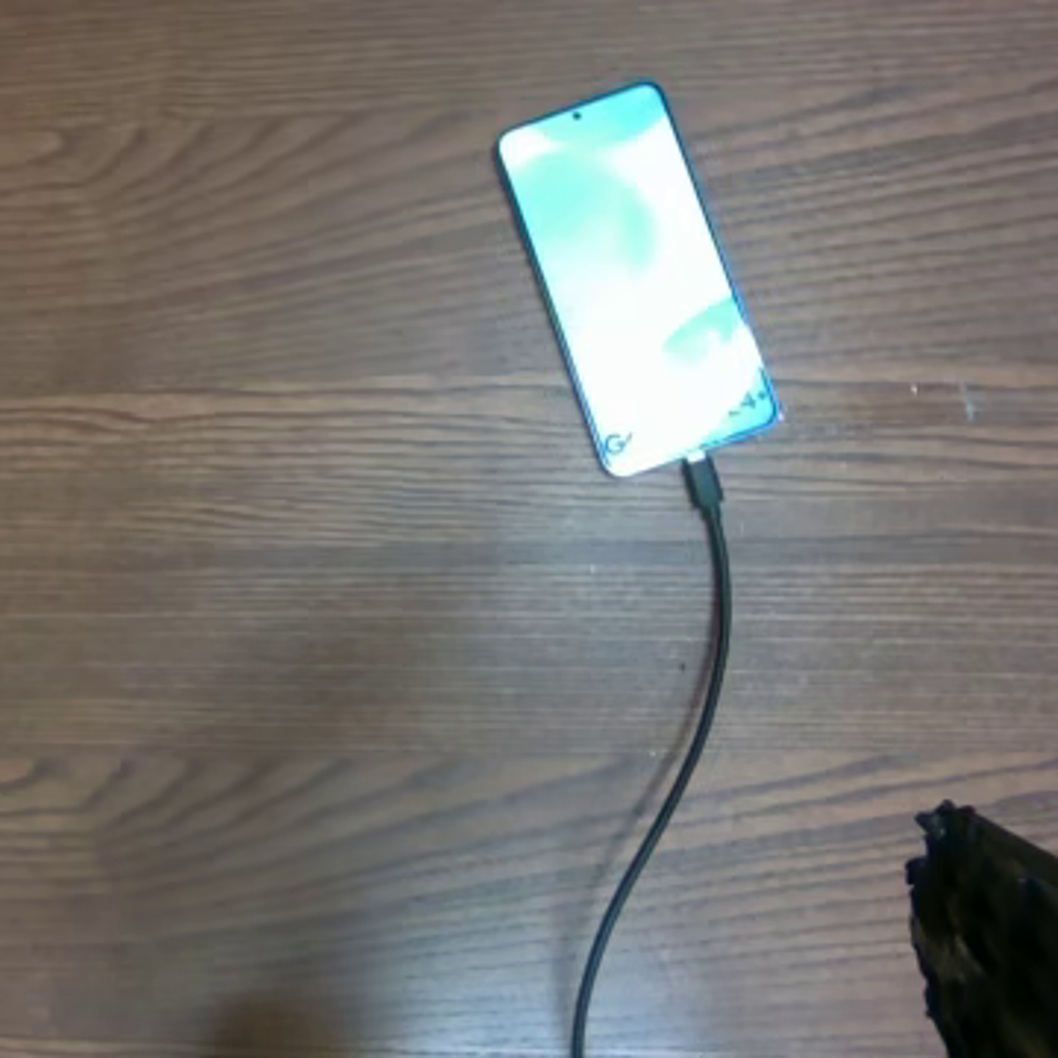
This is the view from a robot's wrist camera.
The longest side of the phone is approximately 6.1in.
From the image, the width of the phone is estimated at 2.9in.
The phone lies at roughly 15.7in from the camera.
